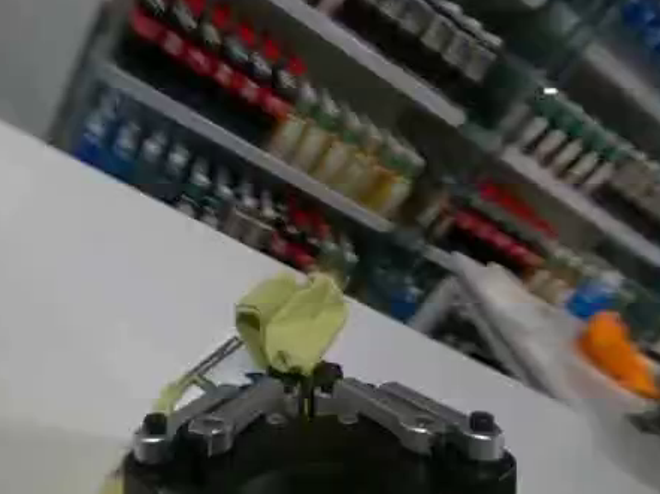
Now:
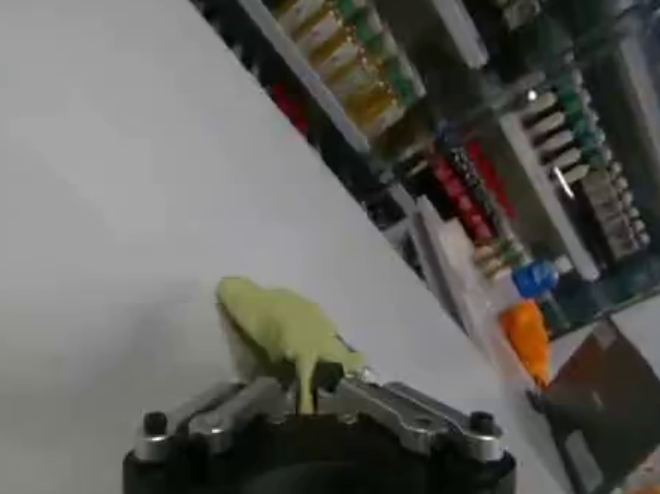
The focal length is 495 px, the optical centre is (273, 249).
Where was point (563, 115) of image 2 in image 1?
[561, 131]
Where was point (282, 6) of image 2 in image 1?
[272, 139]
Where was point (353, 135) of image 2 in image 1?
[372, 219]
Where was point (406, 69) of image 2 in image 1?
[397, 147]
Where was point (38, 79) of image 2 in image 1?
[89, 364]
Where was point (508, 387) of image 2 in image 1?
[598, 419]
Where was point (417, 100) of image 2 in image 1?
[418, 169]
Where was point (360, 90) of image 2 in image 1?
[363, 180]
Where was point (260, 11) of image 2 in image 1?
[253, 151]
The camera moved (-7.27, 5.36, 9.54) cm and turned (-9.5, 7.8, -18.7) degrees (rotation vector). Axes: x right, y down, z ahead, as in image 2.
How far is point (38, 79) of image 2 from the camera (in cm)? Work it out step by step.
Match in image 1: (89, 364)
Lens distortion: small
Corrected for the turn = (89, 364) rotated by (9.5, -7.8, 18.7) degrees = (-4, 207)
Shift in y = 207 - 79 = 128 px
Pixels from centre = 207 - 249 = -42 px
Depth = (focal length · move down - pixels from centre · move ahead) / shift = (495 · 5.36 - (-42) · 9.54) / 128 = (2653.2 - (-400.68)) / 128 = 3053.88 / 128 = 23.9 cm
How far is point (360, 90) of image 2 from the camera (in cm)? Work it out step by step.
Match in image 1: (363, 180)
Lens distortion: small
Corrected for the turn = (363, 180) rotated by (9.5, -7.8, 18.7) degrees = (328, 120)
Shift in x = 328 - 360 = -32 px
Pixels from centre = 328 - 273 = 55 px
Depth = (focal length · move right - pixels from centre · move ahead) / shift = (495 · (-7.27) - 55 · 9.54) / (-32) = (-3598.65 - 524.7) / (-32) = -4123.35 / (-32) = 128.9 cm
